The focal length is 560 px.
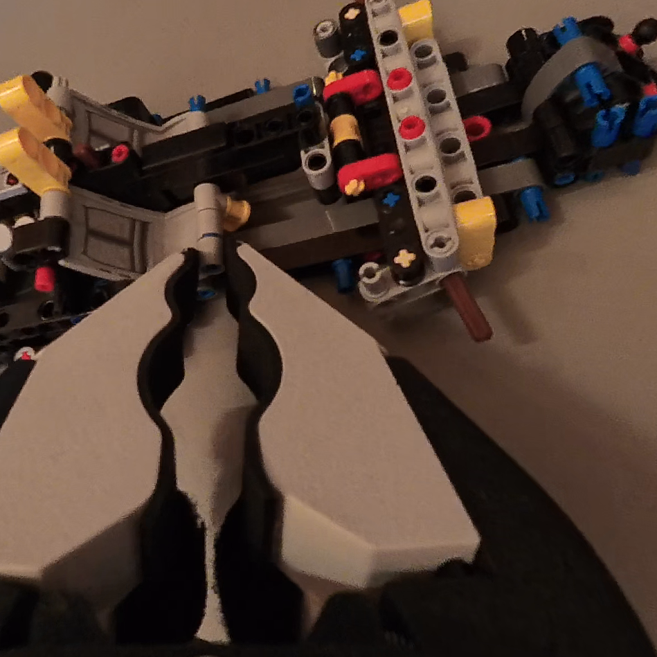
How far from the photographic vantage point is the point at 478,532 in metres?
0.074

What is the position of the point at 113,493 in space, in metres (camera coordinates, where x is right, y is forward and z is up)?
(-0.028, 0.069, -0.021)

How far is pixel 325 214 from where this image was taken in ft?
0.486

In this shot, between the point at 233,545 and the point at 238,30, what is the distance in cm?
17.4

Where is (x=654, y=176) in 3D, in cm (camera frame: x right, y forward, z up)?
(7.7, 15.5, 3.8)

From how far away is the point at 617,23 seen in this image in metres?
0.170

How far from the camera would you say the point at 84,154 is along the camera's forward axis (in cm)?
13.1

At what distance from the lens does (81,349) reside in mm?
91

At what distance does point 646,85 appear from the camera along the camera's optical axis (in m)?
0.144

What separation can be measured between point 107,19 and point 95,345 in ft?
0.617

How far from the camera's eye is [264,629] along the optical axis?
0.137m

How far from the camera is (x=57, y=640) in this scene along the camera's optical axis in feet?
0.175

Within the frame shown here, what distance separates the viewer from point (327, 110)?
148mm

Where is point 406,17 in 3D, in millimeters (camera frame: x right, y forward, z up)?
(19, 155, 85)
